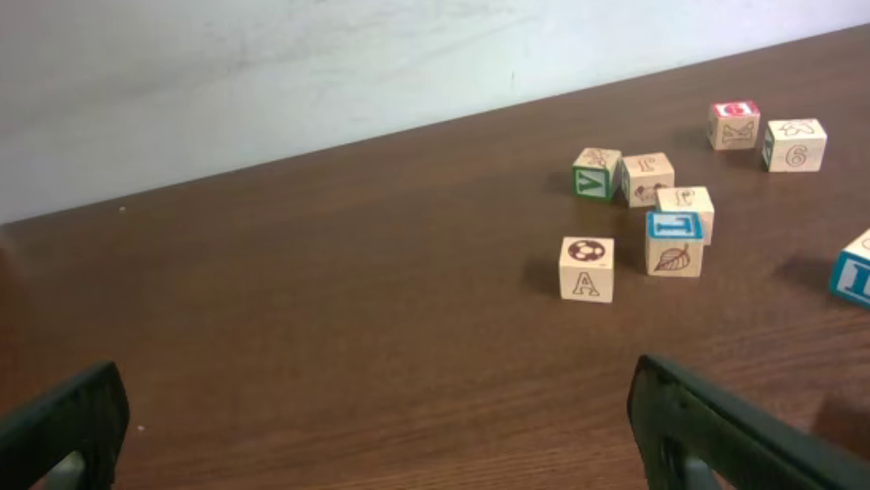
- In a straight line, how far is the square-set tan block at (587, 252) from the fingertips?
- 26.0 cm.
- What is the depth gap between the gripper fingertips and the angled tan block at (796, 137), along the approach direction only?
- 28.8 cm.
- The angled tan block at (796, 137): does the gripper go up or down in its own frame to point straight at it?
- Down.
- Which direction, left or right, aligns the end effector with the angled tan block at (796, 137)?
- Right.
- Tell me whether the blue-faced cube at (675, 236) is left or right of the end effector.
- Right.
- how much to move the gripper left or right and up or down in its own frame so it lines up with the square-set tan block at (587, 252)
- 12.9 cm to the right and 9.6 cm down.
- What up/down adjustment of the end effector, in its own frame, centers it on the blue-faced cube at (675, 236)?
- 8.3 cm down.
